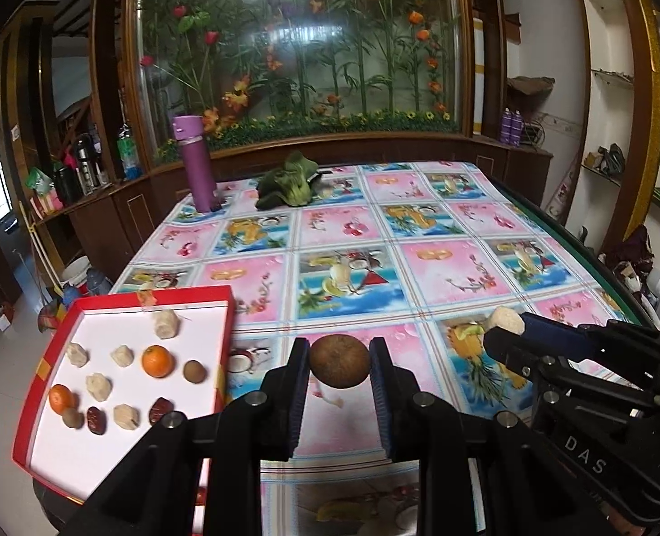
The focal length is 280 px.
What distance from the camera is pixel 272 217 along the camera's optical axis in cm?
49.3

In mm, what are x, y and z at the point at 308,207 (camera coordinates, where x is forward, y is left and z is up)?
(515, 41, 114)

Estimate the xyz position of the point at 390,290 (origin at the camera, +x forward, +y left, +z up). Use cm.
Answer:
(31.5, -6.9, -2.5)

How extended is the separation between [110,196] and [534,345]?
1599mm

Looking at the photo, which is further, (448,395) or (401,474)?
(448,395)

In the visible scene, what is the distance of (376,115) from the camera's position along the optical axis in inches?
49.99

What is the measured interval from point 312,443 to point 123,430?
0.17 metres

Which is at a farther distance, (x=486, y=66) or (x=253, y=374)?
(x=486, y=66)

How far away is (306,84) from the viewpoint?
115.0cm

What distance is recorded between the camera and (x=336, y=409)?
0.20m

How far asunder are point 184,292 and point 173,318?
0.04 meters

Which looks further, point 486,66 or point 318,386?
point 486,66

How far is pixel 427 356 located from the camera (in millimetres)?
235

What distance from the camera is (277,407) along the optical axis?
0.07m

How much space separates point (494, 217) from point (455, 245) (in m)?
0.16

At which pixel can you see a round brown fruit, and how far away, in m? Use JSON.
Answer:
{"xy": [339, 361], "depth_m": 0.099}

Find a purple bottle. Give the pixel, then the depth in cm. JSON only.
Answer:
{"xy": [196, 164], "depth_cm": 49.5}

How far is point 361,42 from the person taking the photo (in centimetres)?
104.8

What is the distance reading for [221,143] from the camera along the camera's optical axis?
4.013 ft

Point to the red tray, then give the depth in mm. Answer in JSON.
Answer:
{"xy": [128, 298], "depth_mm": 284}
